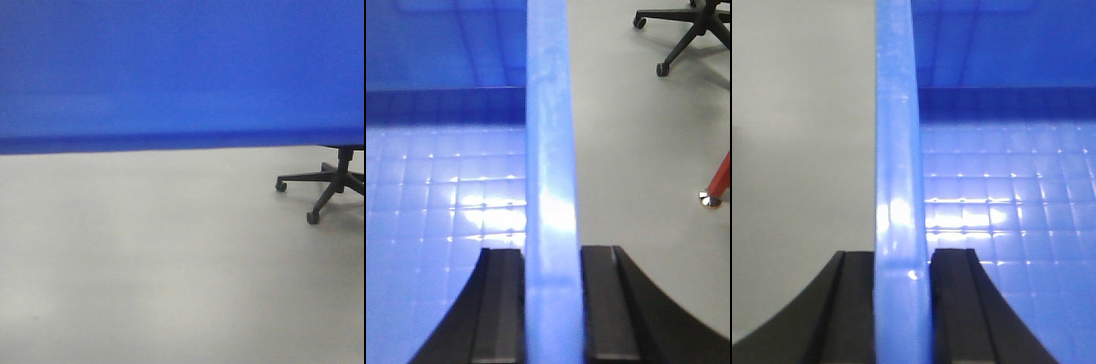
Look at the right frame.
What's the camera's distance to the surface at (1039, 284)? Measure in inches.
10.2
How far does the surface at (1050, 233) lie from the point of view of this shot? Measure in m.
0.277
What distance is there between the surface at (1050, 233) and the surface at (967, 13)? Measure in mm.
178
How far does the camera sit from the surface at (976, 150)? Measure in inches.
11.9
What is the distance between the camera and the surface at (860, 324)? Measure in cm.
8.3
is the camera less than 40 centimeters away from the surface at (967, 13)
Yep.
